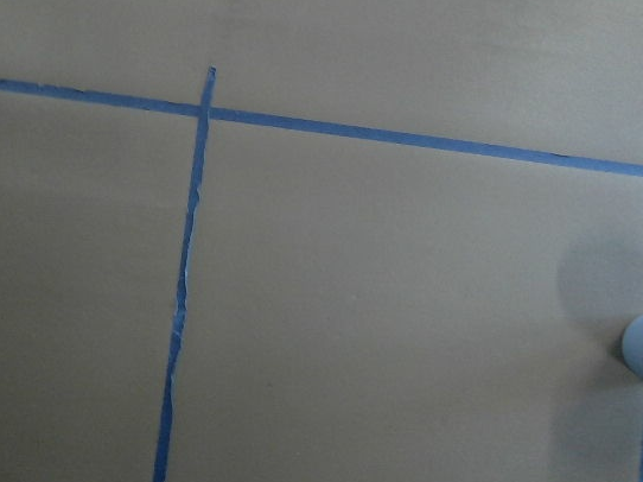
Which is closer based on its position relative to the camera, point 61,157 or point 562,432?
point 61,157

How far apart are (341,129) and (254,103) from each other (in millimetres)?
75

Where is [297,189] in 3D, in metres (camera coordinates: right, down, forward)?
(-0.020, -0.043, 0.456)

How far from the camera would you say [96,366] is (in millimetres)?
433

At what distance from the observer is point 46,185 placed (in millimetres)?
437

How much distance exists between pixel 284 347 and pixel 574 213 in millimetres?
271

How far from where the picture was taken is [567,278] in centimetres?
47.4

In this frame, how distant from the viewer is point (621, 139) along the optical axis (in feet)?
1.591

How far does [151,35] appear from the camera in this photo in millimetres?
451

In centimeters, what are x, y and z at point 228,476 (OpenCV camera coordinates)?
(-7.4, 18.8, 43.9)

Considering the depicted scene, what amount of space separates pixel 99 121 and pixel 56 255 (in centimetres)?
11.4

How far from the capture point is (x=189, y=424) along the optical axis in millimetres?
438

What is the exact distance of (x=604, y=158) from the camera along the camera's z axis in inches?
19.00

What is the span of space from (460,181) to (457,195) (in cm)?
1.3

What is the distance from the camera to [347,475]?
1.471ft

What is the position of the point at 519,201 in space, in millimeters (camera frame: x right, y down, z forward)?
(167, -34, 473)

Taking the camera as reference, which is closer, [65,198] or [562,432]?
[65,198]

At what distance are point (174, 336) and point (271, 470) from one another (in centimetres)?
13.2

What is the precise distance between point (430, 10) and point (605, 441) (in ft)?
1.288

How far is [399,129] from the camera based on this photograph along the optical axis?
0.467 m

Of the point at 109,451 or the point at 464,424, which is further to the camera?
the point at 464,424
